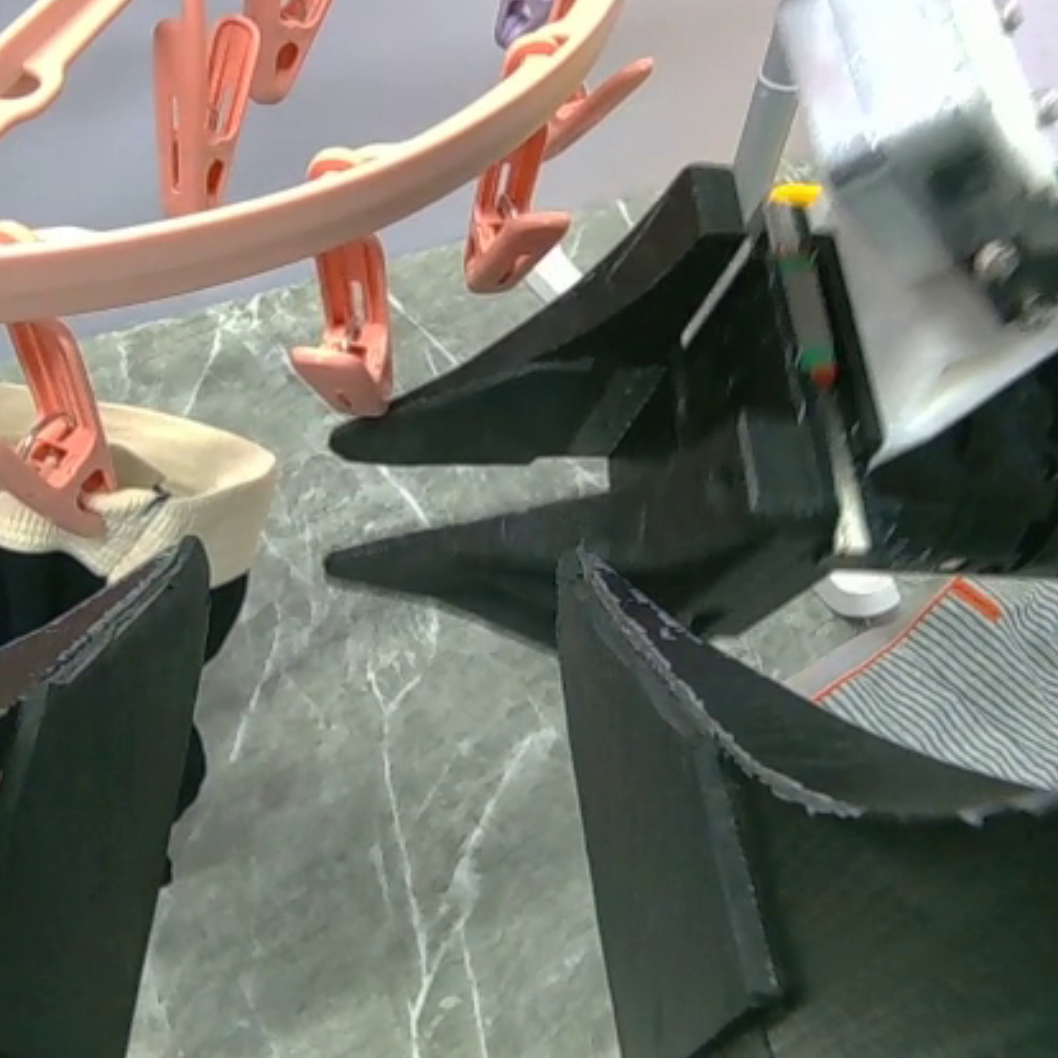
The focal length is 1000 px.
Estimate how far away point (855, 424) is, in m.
0.184
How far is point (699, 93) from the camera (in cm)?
81.8
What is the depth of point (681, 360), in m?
0.231
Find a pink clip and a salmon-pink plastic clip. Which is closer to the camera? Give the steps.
Pink clip: at (57, 470), depth ≈ 20.6 cm
Salmon-pink plastic clip: at (289, 19), depth ≈ 31.0 cm
Depths: 20.6 < 31.0
Answer: pink clip
